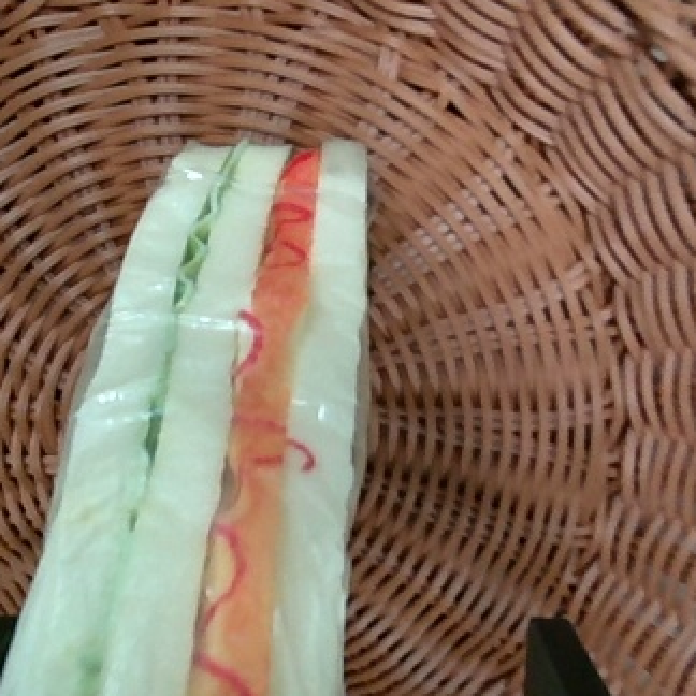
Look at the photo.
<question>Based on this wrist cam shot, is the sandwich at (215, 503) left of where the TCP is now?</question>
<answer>Yes</answer>
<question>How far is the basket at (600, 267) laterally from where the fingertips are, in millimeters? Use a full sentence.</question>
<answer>The left/right displacement of the basket at (600, 267) relative to the tool tip is 76 mm right.</answer>
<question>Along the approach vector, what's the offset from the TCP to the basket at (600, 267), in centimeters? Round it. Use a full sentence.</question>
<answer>The axial distance from the jaws to the basket at (600, 267) is 6 cm.</answer>
